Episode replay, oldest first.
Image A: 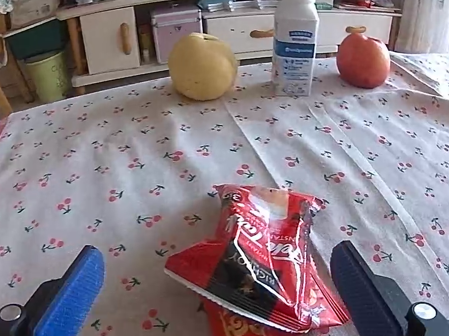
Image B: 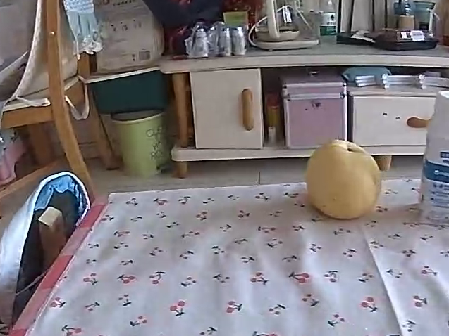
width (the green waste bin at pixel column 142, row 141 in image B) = 19.5cm.
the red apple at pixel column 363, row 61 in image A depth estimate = 35.7cm.
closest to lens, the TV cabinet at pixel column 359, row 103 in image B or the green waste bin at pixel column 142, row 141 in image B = The TV cabinet.
